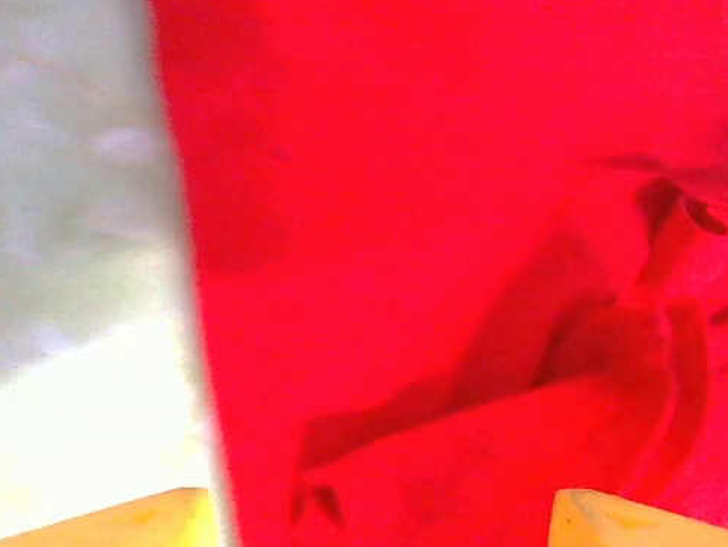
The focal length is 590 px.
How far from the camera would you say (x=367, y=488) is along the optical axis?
14.3cm

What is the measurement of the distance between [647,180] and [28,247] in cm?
18.4

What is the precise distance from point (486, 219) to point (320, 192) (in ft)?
0.174

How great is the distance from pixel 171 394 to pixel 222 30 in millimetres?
81

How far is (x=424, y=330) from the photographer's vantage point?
160 mm

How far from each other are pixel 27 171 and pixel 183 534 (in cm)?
7.6

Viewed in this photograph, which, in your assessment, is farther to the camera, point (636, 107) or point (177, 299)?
point (636, 107)

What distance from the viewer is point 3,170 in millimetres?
112

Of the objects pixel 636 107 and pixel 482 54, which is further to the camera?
pixel 636 107

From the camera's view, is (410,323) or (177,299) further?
(410,323)

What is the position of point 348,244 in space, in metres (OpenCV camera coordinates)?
(-0.004, -0.007, 0.148)

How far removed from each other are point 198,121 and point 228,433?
0.071 m

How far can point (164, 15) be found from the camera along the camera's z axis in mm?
125

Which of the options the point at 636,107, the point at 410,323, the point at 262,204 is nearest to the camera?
the point at 262,204

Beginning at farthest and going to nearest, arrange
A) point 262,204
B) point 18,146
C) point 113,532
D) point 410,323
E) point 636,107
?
1. point 636,107
2. point 410,323
3. point 262,204
4. point 18,146
5. point 113,532

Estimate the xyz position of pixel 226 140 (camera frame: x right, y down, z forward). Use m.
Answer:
(-0.031, -0.030, 0.133)

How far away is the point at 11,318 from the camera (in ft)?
0.371

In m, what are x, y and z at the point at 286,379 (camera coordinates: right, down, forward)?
(-0.019, 0.026, 0.141)

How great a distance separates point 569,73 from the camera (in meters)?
0.183

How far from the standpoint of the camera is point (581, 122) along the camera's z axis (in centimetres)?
18.7

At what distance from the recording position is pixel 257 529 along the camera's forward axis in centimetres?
13.8

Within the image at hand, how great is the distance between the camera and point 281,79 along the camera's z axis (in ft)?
0.454

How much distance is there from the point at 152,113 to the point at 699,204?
179mm
